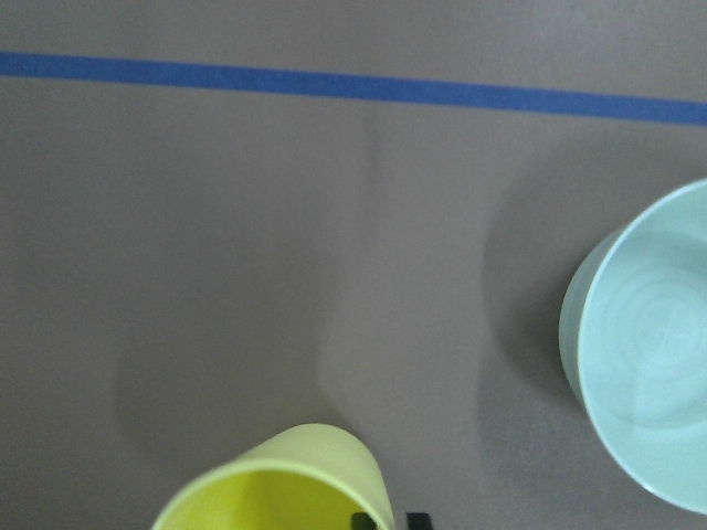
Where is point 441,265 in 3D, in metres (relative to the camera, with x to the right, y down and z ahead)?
(0.038, -0.001, 0.224)

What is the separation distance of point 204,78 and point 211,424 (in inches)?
5.86

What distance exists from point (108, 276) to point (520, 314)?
179 millimetres

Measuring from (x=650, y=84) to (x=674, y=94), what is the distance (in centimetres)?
1.2

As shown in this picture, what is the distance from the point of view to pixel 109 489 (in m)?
0.223

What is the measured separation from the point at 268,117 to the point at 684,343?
8.09 inches

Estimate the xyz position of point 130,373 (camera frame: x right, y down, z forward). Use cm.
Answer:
(-9.6, 4.6, 22.2)

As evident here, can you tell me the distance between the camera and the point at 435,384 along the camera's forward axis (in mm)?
225

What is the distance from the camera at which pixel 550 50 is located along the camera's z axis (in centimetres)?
22.2

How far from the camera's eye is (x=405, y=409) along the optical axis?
0.737 feet

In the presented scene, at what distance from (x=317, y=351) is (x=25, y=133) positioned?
15.6 cm

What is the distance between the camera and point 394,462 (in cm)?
22.5

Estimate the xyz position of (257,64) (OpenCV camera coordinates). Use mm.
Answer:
(-41, -87, 220)

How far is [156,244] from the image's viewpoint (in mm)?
221

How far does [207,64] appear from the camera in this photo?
0.219 m

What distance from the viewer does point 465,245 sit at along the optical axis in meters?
0.224

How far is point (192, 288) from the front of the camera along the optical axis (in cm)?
22.2

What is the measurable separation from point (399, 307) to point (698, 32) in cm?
17.9
